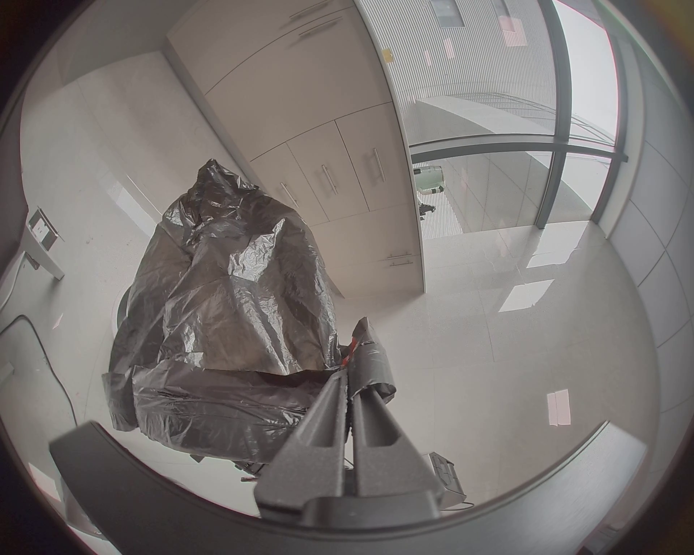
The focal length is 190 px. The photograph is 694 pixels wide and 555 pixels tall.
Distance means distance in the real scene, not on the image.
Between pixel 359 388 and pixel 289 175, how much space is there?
0.916 meters

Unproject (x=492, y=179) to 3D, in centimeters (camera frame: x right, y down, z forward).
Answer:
(111.7, -76.1, 110.5)

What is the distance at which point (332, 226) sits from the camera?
1.005 m

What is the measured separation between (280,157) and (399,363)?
134.6 cm

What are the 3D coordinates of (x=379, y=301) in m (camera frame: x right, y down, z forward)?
(0.265, 0.187, 1.501)

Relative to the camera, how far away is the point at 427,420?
2.888 feet

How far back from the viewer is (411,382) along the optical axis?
105.5cm

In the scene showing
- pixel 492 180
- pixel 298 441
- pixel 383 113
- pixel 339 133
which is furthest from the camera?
pixel 492 180

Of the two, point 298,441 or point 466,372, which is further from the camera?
point 466,372

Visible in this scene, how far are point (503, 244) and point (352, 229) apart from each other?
1.408 m

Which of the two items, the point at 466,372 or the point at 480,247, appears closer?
the point at 466,372

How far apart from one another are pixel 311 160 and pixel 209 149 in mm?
486

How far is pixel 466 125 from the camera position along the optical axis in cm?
84.8

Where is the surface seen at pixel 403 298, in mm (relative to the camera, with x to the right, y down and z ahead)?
(448, 161, 1434)

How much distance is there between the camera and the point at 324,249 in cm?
116.7

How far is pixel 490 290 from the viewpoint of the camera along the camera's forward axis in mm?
1187

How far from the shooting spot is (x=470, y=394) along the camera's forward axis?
2.863 feet

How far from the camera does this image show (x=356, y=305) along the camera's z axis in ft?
5.111

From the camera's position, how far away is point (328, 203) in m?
0.884

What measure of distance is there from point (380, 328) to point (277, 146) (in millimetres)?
1280

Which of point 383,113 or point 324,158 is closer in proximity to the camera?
point 383,113

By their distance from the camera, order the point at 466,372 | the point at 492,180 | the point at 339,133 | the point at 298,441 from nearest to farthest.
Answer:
the point at 298,441
the point at 339,133
the point at 466,372
the point at 492,180

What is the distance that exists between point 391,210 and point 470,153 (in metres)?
0.711
